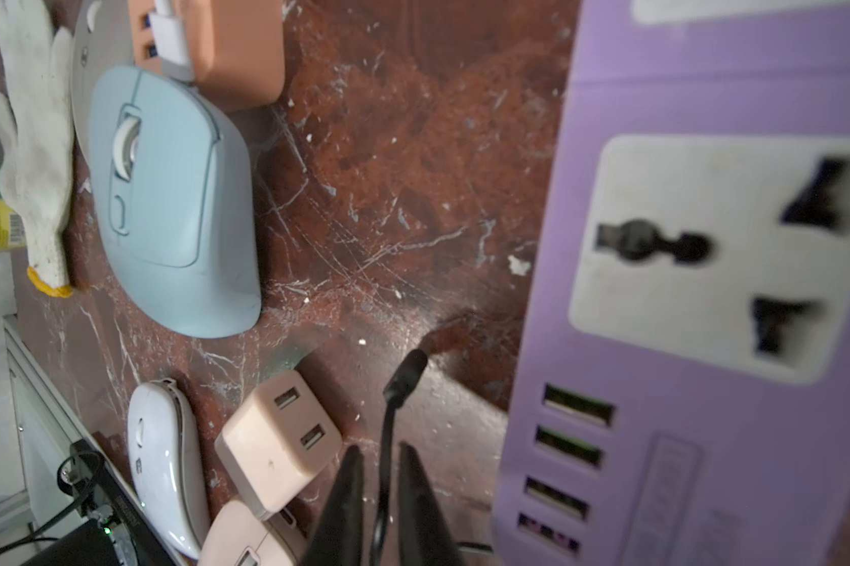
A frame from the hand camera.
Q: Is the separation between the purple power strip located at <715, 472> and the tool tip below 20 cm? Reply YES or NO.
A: YES
